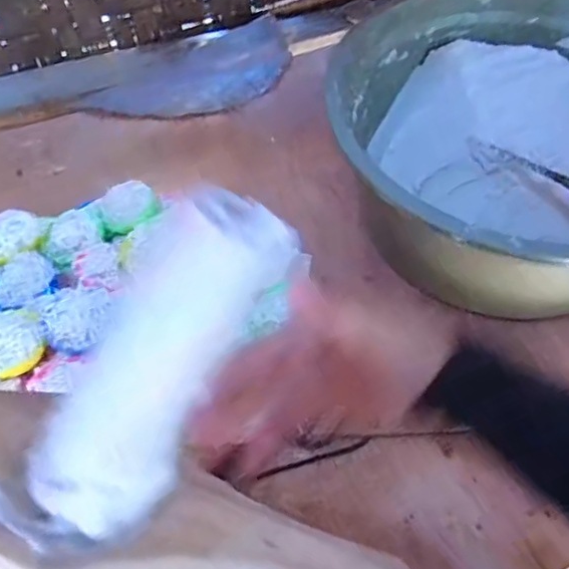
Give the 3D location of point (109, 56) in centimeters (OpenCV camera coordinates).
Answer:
(-26.2, -35.0, 91.7)

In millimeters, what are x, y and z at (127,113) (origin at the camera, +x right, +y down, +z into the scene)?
(-203, -227, 793)

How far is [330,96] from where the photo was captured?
56.0 cm

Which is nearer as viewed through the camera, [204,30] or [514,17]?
[514,17]

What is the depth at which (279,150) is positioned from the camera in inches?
29.78

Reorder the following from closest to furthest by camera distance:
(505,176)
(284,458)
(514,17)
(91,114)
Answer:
(284,458), (505,176), (514,17), (91,114)

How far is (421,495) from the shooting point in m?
0.49

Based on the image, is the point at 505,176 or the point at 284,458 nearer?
the point at 284,458

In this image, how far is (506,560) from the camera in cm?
45.9

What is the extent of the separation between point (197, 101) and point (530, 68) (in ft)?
1.42

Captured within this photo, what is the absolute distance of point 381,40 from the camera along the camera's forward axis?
65.9 centimetres

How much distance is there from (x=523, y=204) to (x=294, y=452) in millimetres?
339

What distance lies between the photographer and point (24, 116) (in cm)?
83.5

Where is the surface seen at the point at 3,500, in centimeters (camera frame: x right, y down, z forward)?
(-7.9, 6.1, 17.7)

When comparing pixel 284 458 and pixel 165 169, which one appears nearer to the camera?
pixel 284 458

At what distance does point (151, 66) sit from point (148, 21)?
8.0 centimetres

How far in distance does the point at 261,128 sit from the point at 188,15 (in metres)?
0.28

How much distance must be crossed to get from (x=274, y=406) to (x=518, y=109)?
45.8 cm

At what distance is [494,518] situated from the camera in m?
0.48

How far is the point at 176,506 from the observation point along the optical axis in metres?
0.21

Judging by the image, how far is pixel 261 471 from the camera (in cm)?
50.8

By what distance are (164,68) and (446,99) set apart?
43.9 centimetres

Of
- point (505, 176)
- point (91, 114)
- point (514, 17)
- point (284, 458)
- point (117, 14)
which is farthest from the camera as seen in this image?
point (117, 14)
